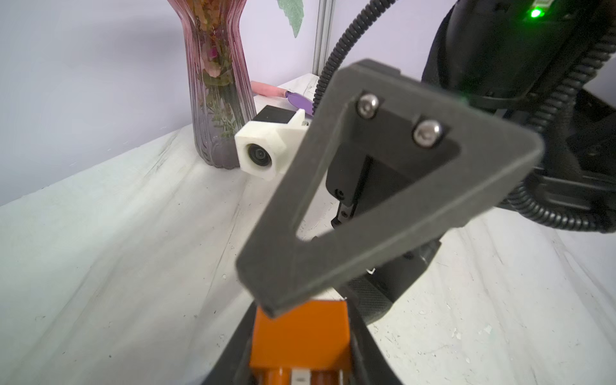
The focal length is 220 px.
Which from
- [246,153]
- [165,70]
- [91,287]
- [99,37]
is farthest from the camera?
[165,70]

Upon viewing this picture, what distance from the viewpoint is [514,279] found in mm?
262

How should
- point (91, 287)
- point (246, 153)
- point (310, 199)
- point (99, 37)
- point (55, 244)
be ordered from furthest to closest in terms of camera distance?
point (99, 37)
point (55, 244)
point (91, 287)
point (246, 153)
point (310, 199)

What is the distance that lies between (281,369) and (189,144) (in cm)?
39.0

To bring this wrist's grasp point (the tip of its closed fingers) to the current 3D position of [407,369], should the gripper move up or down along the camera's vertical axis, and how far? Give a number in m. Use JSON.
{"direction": "down", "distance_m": 0.101}

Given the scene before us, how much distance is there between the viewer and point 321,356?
6.6cm

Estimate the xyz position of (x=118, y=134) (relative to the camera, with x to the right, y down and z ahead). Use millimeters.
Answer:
(-294, -83, 345)

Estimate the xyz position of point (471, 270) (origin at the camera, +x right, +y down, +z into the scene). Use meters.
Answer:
(0.208, 0.093, 0.265)

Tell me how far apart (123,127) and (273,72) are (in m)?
0.352

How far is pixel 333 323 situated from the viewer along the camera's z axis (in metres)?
0.071

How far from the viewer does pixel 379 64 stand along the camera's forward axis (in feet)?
0.265

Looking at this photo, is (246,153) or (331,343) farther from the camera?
(246,153)

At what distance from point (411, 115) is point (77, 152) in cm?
43.7

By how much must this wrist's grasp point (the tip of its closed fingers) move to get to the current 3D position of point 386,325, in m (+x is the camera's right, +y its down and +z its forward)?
(0.084, 0.077, 0.122)

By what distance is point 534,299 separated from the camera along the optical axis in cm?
24.8

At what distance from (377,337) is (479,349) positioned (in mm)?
101

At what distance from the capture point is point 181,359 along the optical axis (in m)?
0.185

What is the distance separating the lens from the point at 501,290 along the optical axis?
25.2cm

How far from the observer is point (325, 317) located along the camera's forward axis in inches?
2.83

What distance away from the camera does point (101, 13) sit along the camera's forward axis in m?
0.279

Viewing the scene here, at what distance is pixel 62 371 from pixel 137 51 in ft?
1.209

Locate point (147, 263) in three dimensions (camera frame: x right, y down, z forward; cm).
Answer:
(-17.0, 7.6, 23.7)

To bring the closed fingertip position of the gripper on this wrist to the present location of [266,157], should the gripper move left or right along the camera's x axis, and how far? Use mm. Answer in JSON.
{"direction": "left", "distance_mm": 27}

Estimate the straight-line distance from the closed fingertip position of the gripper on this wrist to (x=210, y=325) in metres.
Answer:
0.155

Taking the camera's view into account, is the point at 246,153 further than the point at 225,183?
No

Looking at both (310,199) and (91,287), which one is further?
(91,287)

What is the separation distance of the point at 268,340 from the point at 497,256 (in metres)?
0.344
